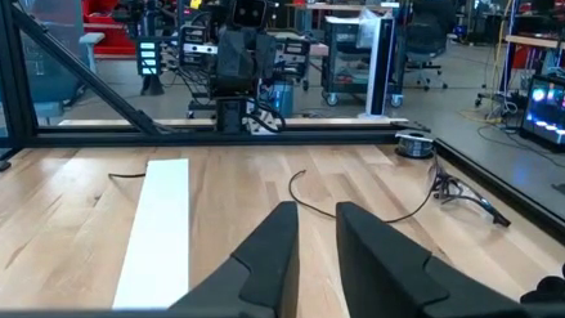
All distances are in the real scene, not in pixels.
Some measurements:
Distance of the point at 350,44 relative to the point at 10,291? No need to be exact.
about 352 cm

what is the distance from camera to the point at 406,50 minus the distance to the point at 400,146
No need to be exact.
about 303 cm

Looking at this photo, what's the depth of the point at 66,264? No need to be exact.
about 39 cm

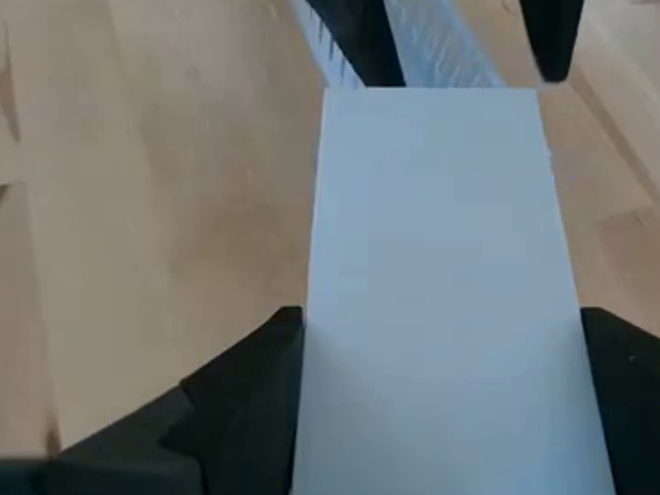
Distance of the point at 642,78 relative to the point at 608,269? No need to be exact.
about 14 cm

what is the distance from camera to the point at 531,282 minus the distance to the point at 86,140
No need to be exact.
about -14 cm

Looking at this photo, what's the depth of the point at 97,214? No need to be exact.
about 23 cm

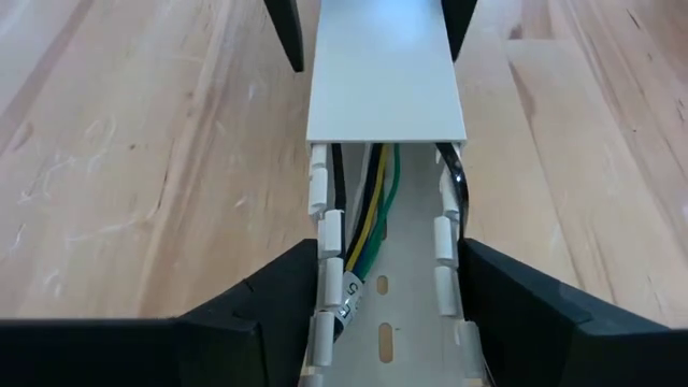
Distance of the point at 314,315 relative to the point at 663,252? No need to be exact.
about 15 cm

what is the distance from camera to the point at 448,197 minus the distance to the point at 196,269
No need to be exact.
about -4 cm

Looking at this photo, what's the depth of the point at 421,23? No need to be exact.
about 13 cm

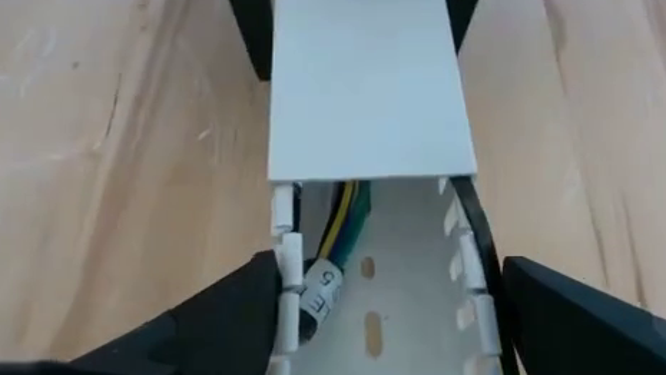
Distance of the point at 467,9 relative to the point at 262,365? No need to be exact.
about 12 cm

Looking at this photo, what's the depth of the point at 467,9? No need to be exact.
about 14 cm

